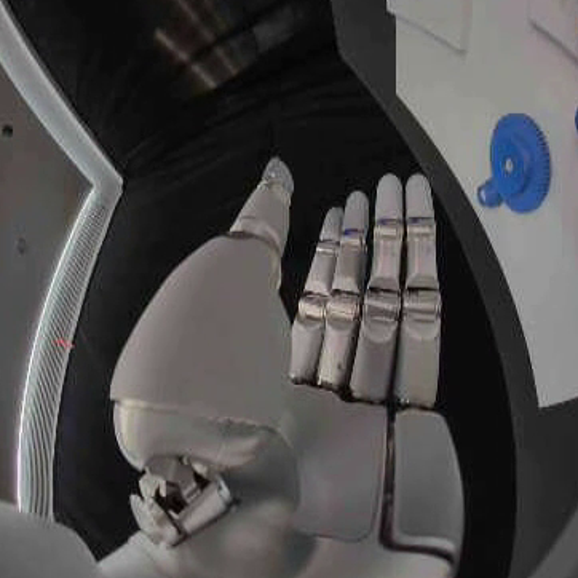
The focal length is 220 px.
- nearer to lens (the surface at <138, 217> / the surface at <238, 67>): the surface at <238, 67>
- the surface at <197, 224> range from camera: 87.7 centimetres
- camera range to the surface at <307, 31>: 75.9 centimetres
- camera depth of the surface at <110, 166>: 107.8 centimetres
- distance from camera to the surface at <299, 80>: 95.4 centimetres
